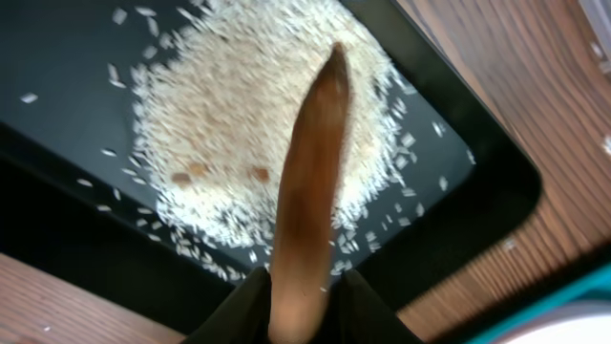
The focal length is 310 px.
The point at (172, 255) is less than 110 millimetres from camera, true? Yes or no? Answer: No
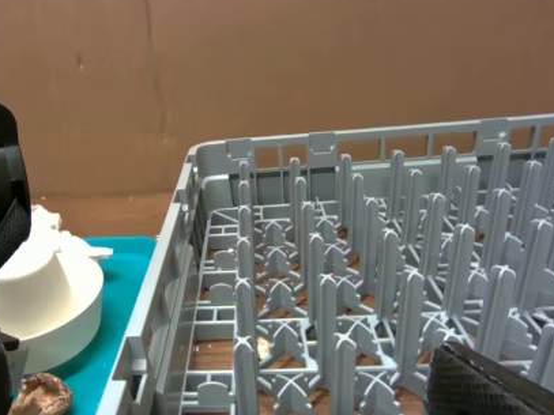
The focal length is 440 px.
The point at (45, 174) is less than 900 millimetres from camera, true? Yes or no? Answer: Yes
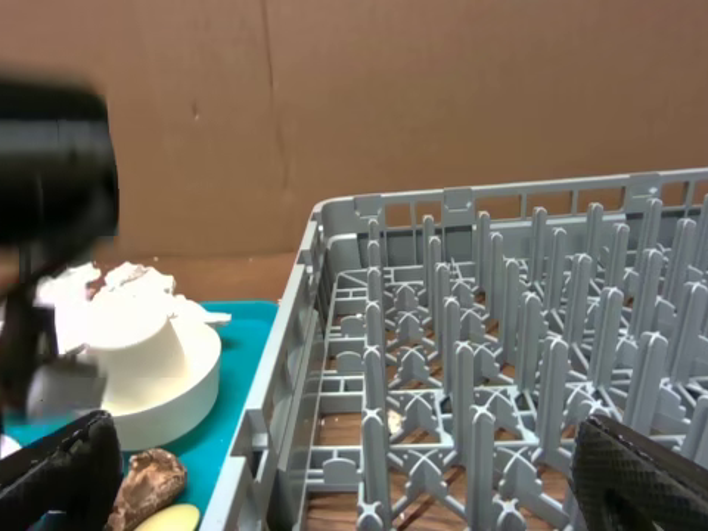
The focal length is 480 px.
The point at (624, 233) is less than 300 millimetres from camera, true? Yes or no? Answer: No
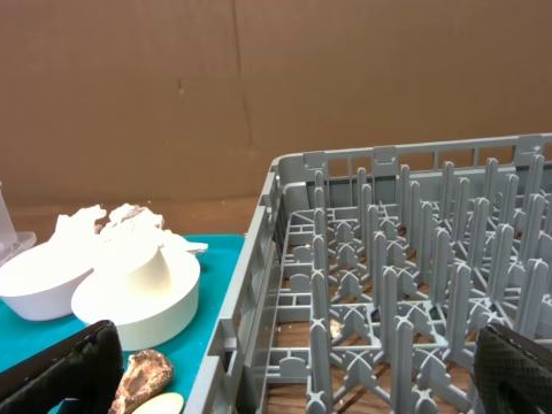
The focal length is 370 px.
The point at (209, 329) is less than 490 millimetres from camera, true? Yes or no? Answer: Yes
